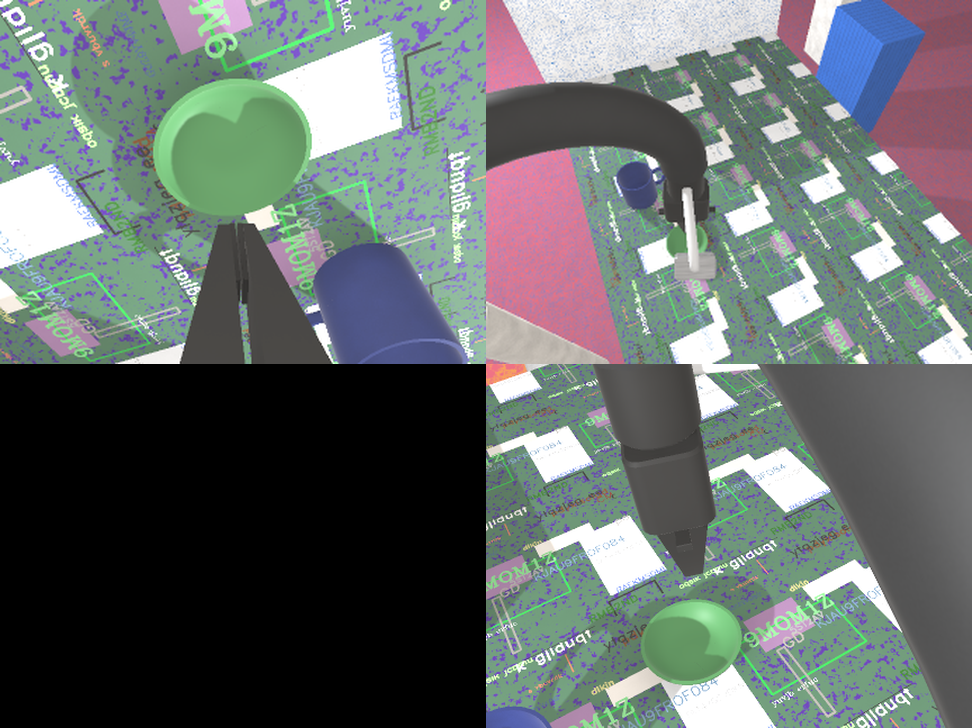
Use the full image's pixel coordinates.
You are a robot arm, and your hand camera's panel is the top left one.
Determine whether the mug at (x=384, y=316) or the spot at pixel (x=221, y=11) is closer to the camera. The spot at pixel (x=221, y=11), by the look of it.
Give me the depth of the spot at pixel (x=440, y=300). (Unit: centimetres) Maybe 37.7 centimetres.
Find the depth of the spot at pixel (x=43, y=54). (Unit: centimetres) It's roughly 21.3 centimetres from the lens.
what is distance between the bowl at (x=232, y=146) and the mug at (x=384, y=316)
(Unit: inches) They're about 5.6 inches apart.
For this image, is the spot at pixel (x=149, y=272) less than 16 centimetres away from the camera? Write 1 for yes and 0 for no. 0
